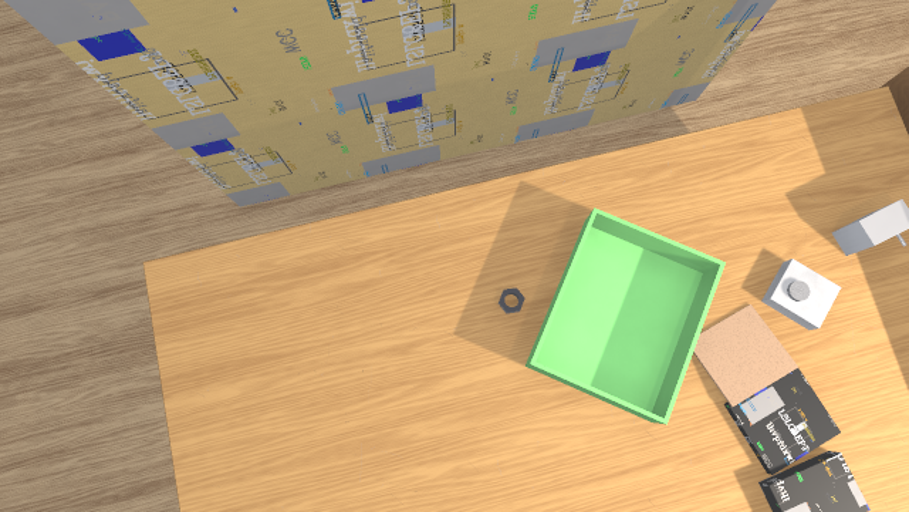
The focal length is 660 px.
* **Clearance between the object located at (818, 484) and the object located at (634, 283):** 15.7 cm
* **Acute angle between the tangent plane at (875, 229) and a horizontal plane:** 1 deg
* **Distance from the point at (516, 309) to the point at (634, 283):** 17.3 cm
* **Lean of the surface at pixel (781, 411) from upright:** 90 deg
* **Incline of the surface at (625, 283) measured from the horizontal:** 0 deg
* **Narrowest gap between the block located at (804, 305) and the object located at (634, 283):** 8.4 cm
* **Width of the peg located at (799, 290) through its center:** 2.7 cm
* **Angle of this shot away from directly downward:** 12 deg
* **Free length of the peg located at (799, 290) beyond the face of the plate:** 0.7 cm
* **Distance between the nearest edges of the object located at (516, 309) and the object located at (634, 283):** 3.6 cm
